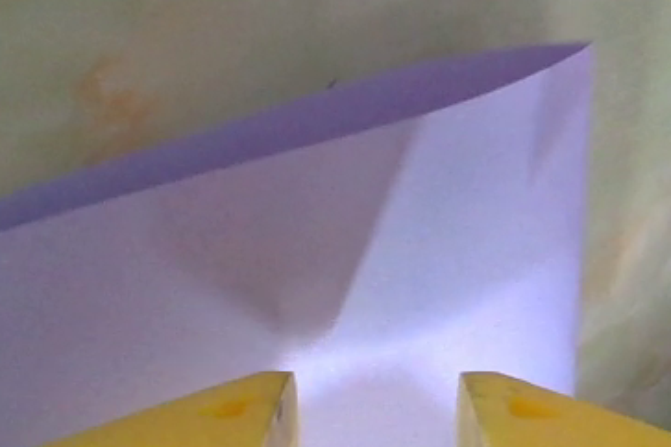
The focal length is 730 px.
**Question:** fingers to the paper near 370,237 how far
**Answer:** About 1.6cm

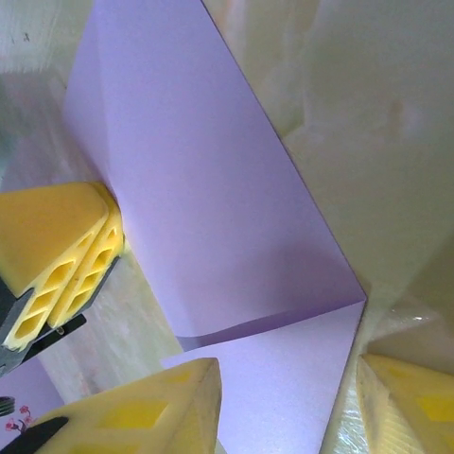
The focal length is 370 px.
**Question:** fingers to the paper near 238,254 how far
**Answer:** About 3.5cm

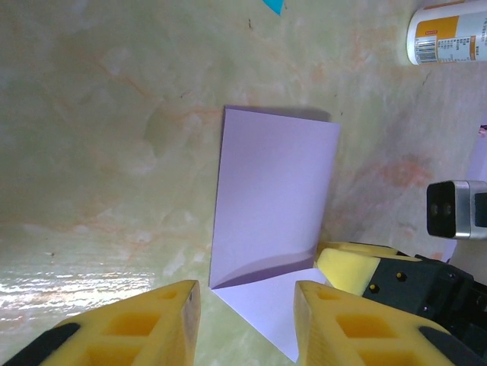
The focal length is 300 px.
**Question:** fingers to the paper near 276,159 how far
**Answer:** About 10.1cm

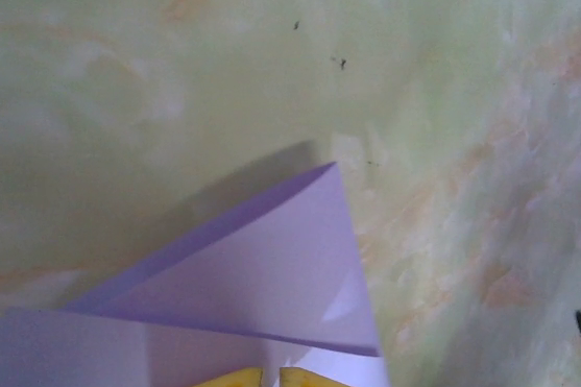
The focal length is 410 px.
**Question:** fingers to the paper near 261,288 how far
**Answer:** About 1.9cm

